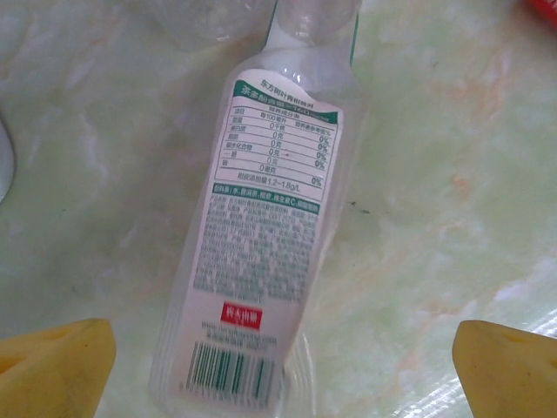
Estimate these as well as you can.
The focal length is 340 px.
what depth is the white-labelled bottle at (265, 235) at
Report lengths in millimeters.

roughly 108mm

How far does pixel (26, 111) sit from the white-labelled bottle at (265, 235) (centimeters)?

roughly 18.6cm

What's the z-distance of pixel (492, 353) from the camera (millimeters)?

roughly 78mm

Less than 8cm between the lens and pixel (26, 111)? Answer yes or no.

no

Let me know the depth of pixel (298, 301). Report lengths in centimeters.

roughly 10.5cm

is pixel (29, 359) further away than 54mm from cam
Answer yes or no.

yes

